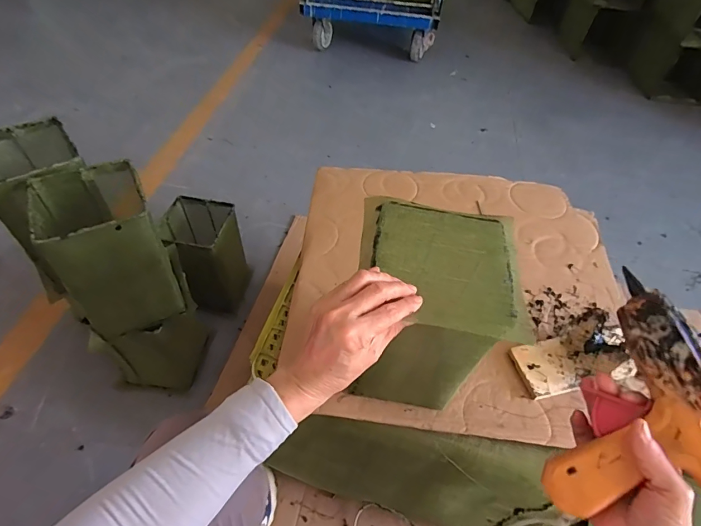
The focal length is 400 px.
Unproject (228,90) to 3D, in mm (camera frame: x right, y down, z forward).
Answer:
(-510, -720, 1675)

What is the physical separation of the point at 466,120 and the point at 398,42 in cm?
60.1

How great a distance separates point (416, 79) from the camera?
193.7cm

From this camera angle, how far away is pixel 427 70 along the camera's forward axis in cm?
198.6

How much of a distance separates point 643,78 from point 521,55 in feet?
1.944

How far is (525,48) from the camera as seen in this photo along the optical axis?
223.7 cm

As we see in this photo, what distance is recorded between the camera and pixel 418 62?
6.615 ft

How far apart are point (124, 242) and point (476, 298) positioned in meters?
0.486

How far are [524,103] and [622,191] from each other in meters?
0.649

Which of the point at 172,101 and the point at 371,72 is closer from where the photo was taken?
the point at 172,101

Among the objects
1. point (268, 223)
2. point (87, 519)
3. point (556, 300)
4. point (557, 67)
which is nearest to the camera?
point (87, 519)

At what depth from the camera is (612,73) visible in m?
2.040

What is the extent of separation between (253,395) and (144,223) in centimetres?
35.5

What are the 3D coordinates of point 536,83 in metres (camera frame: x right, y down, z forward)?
(0.904, -0.871, 1.945)

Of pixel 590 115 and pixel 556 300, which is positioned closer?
pixel 556 300

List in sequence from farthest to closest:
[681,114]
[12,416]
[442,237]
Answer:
[681,114] → [12,416] → [442,237]

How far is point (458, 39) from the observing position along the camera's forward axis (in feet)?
7.286

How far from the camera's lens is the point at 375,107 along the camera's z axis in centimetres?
175.5

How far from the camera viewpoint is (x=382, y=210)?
449 mm

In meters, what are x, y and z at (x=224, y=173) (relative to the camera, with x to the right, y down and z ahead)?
(-0.417, -0.294, 1.322)

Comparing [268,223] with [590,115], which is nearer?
[268,223]

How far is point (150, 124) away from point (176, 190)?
48.2 centimetres

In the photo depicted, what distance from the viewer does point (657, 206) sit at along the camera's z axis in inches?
54.45
